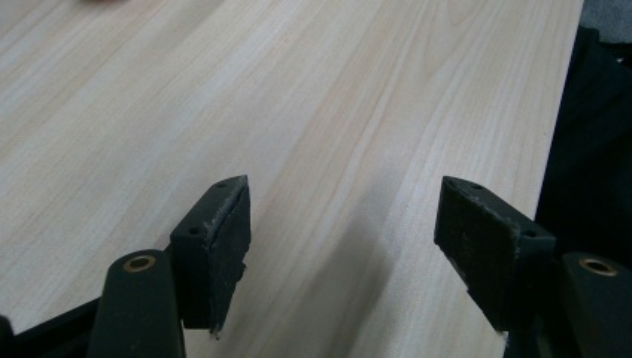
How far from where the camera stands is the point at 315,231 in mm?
124

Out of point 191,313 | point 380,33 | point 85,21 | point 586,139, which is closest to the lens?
point 191,313

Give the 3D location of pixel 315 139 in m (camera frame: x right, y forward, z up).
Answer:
(0.000, 0.136, 0.017)

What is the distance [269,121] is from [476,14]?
0.134m

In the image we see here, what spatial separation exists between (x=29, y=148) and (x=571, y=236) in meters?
0.311

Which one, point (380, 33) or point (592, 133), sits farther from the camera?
point (592, 133)

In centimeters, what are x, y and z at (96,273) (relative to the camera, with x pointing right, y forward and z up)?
(-7.3, 10.6, -3.1)

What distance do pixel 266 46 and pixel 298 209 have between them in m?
0.076

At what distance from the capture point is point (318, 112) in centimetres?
14.0

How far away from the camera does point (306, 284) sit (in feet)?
0.384

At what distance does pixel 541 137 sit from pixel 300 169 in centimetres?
12.0

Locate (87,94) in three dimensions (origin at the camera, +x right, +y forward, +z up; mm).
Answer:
(-89, 124, 33)

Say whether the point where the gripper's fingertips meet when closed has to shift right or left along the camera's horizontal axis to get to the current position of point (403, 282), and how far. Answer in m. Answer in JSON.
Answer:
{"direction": "right", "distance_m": 0.024}

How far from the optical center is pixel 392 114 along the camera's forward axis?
147mm

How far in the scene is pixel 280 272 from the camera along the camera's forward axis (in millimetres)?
117

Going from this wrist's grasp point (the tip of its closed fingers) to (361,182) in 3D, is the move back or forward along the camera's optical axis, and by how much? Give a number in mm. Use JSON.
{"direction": "forward", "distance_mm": 20}

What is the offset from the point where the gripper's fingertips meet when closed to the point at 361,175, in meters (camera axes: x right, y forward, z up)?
(0.009, 0.021, 0.009)

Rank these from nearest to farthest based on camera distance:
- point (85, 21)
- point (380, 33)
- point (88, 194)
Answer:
point (88, 194)
point (85, 21)
point (380, 33)

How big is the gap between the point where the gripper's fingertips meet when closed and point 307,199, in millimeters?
19

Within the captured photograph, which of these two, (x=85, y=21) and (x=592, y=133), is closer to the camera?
(x=85, y=21)

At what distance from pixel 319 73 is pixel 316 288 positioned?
0.302 feet

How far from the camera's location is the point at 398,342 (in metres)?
0.116

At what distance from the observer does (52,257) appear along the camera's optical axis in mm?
105

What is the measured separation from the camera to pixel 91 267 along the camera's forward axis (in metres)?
0.106

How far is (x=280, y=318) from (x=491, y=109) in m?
0.135

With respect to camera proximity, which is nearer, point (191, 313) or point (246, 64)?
point (191, 313)

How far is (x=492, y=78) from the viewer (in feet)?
0.538
